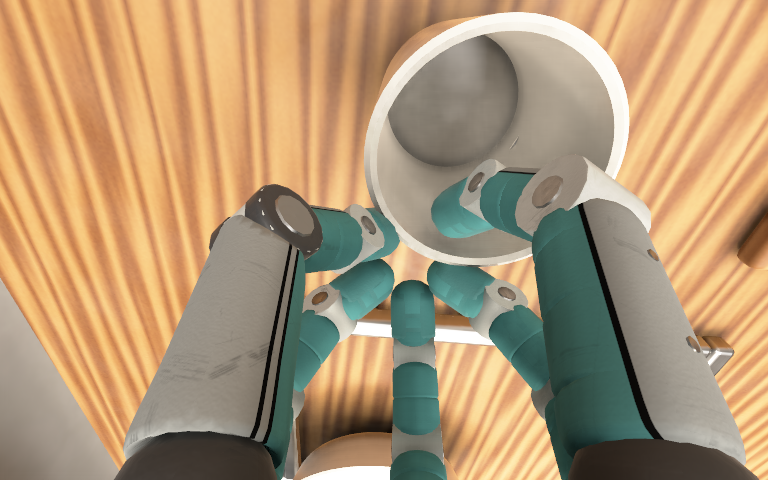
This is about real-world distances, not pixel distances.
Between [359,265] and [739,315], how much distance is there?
1.017 ft

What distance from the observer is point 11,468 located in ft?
2.932

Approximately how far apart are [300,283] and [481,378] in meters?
0.290

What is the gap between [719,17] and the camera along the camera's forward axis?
0.169m

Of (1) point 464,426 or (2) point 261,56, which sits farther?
(1) point 464,426

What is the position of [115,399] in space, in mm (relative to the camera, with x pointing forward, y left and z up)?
(343, 259, -154)

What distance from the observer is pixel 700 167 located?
0.208 metres

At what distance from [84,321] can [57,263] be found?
0.058 metres

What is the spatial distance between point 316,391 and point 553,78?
30.8cm

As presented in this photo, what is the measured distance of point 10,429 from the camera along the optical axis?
2.895ft

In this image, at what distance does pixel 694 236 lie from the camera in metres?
0.232

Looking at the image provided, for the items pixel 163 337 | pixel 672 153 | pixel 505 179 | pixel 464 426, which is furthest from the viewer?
pixel 464 426

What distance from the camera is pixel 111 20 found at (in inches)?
6.89

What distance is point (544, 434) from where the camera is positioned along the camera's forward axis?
358 millimetres

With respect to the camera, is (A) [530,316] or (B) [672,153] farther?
(B) [672,153]

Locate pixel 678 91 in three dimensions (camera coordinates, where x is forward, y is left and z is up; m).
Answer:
(0.186, -0.154, 0.078)

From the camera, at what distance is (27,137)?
20.7 cm

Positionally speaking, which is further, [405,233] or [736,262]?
[736,262]

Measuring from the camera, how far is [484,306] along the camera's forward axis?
12.5 cm

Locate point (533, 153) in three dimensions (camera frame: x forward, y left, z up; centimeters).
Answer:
(15.9, -6.7, 3.9)

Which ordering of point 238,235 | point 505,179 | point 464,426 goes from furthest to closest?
point 464,426, point 505,179, point 238,235

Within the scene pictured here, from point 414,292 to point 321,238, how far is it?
0.224 feet

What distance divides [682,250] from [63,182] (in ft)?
1.323
